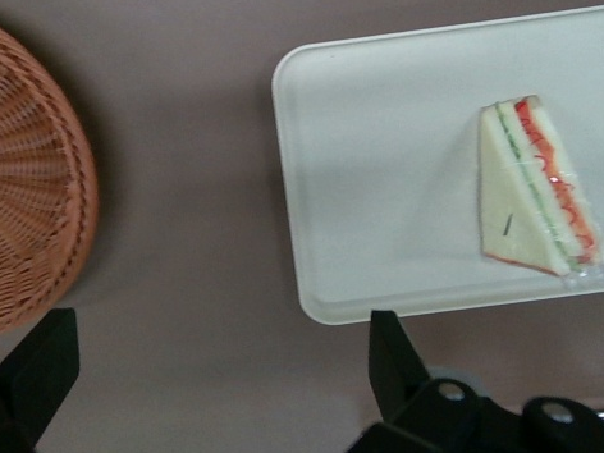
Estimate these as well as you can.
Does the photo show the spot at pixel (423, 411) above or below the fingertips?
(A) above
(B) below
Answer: B
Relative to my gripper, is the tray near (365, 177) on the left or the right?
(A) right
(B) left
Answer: A
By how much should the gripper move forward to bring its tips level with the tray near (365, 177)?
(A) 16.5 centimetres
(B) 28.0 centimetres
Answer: B
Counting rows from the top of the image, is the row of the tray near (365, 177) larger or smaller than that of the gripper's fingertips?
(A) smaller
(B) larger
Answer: A
